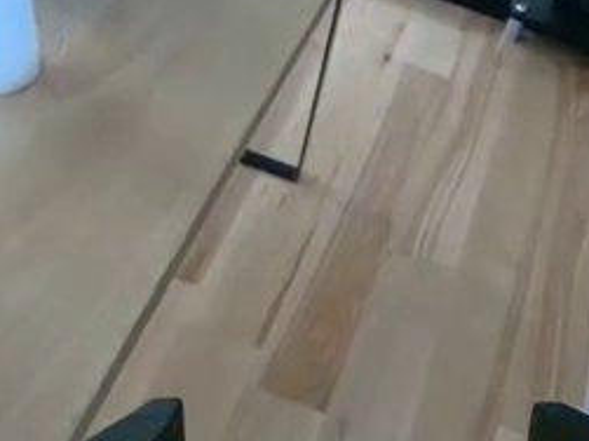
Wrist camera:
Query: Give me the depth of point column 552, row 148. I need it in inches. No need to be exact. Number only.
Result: 21
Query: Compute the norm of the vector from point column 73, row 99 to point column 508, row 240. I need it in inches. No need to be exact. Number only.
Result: 11
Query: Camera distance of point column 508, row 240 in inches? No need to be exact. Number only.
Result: 19
